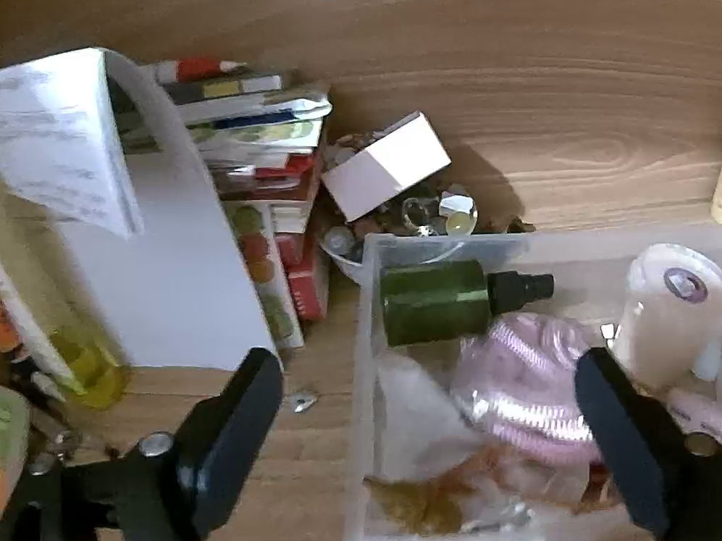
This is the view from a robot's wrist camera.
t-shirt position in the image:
T-shirt not found
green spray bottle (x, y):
column 436, row 300
